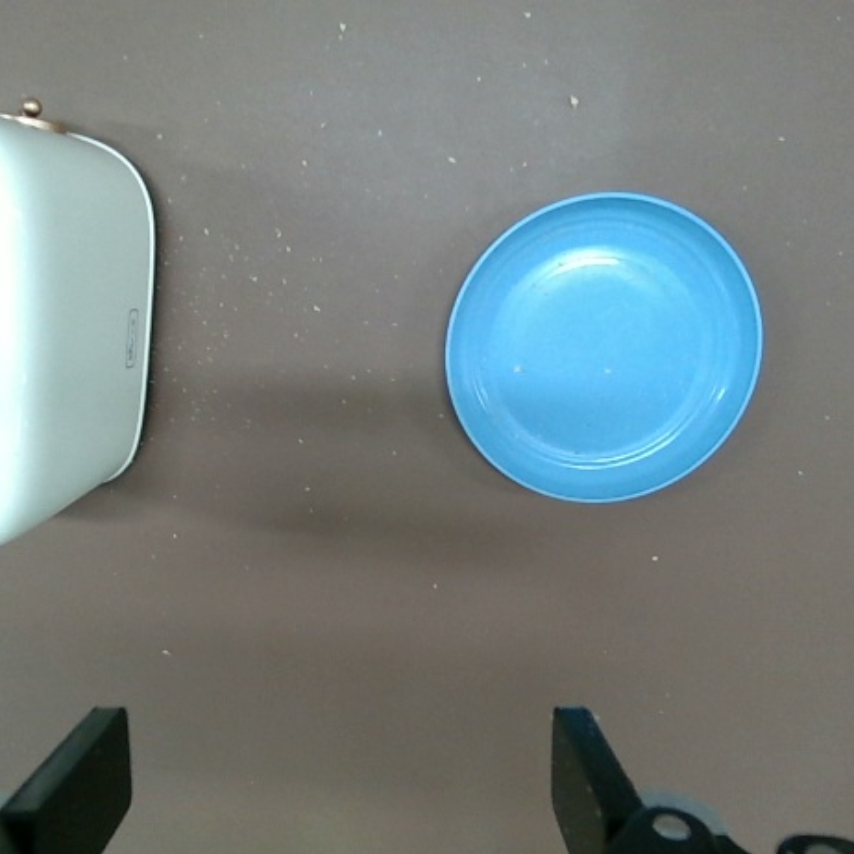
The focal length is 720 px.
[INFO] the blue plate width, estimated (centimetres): 19.9
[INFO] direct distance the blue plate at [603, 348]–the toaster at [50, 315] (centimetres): 33.1
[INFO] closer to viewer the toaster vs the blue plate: toaster
